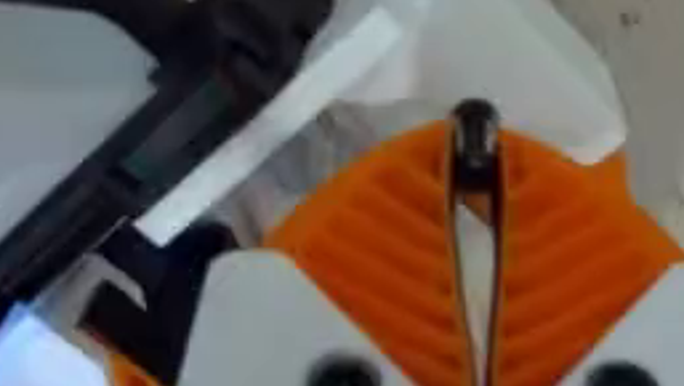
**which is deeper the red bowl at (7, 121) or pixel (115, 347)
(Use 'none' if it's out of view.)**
none

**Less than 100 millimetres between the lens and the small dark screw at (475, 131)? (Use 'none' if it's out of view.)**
no

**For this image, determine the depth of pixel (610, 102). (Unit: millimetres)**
200 millimetres

